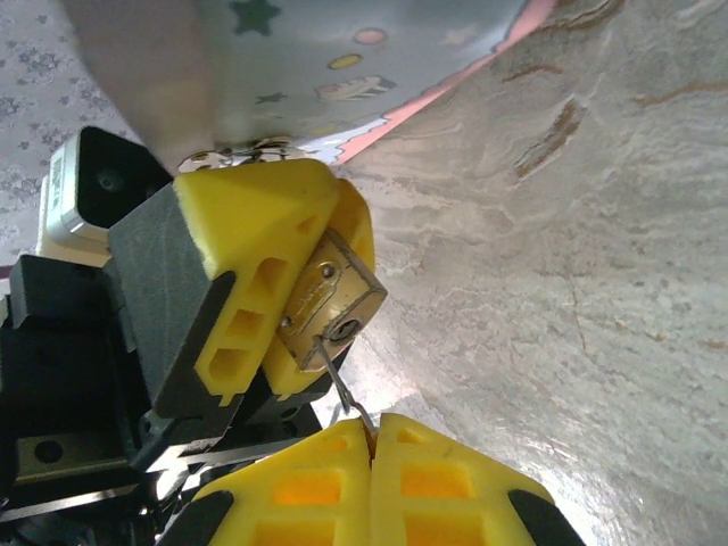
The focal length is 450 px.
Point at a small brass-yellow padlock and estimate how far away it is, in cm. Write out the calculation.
Position in the image: (331, 300)
Edges: (289, 353), (359, 259)
Span in pixels = √((359 - 289)² + (353 - 259)²) = 117 px
Real span ≈ 3.0 cm
Distance = focal length × real span / span in pixels = 450 × 3.0 / 117 = 11.5 cm
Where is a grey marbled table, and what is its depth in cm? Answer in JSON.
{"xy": [569, 286], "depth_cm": 10.3}
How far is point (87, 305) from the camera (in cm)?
12.9
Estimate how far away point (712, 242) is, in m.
0.07
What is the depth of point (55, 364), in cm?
11.5
